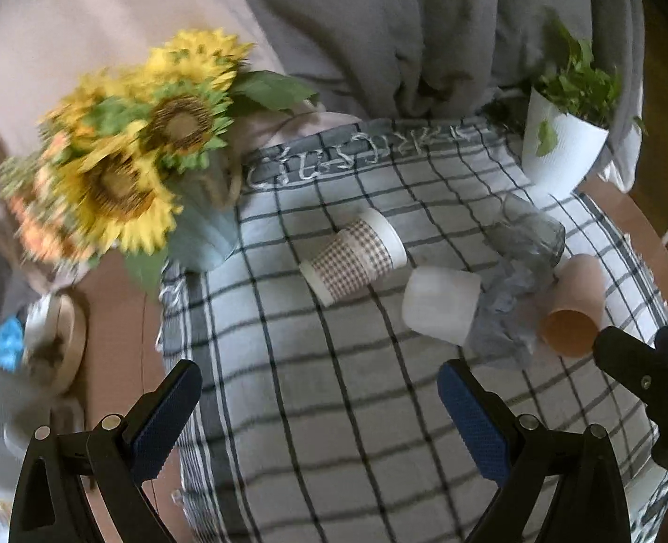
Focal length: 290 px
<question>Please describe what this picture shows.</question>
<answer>Several cups and some crumpled plastic lie on a checked, fringed cloth, with a vase of flowers and a potted plant nearby.</answer>
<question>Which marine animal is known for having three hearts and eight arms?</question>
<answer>The octopus has three hearts and eight arms.</answer>
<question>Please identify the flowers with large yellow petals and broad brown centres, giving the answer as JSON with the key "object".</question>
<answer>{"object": "sunflowers"}</answer>
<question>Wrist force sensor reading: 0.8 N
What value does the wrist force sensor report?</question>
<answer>It reports 0.8 N.</answer>
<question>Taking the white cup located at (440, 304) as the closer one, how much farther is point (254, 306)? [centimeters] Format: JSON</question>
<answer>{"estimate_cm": 7.5}</answer>
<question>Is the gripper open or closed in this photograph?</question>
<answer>The gripper is open.</answer>
